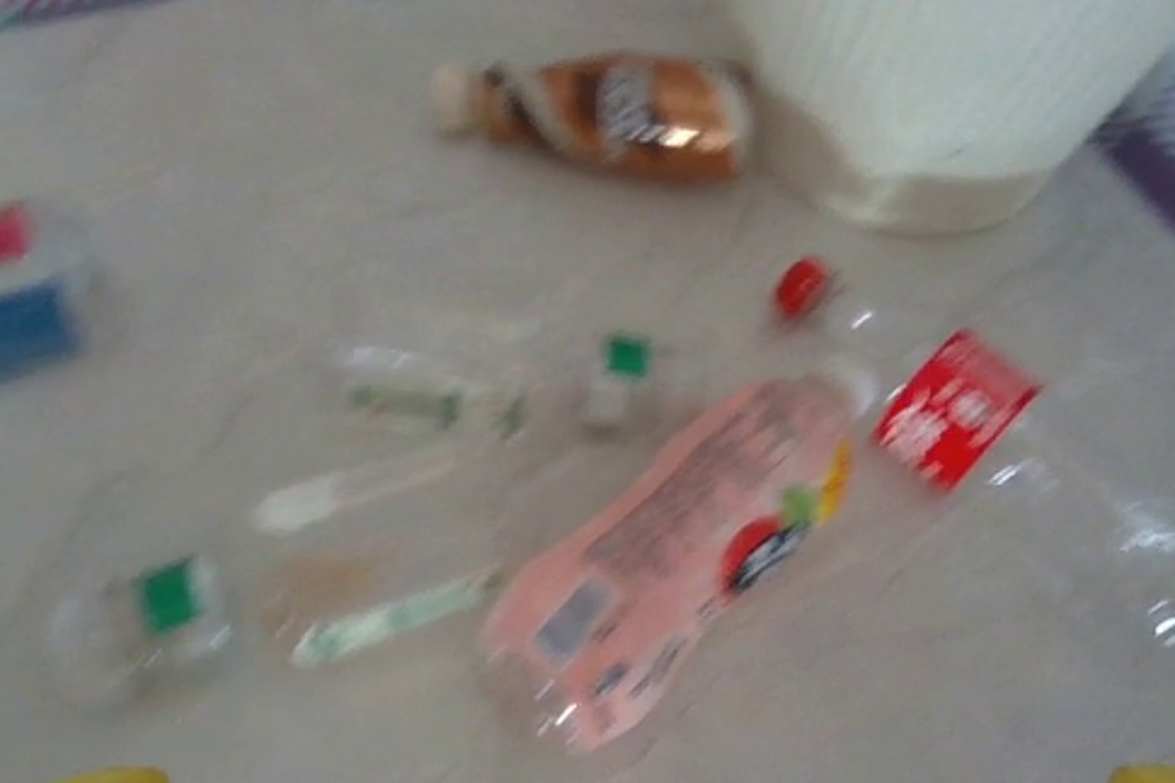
The brown bottle @ (x=657, y=117) length? (Unit: metres)
Answer:
0.161 meters
How much is the width of the brown bottle @ (x=657, y=117)? (Unit: metres)
Answer:
0.051 meters
How long would a straight line from the brown bottle @ (x=657, y=117) to the pink bottle @ (x=592, y=626) be? (Unit: metres)
Answer:
0.268 meters
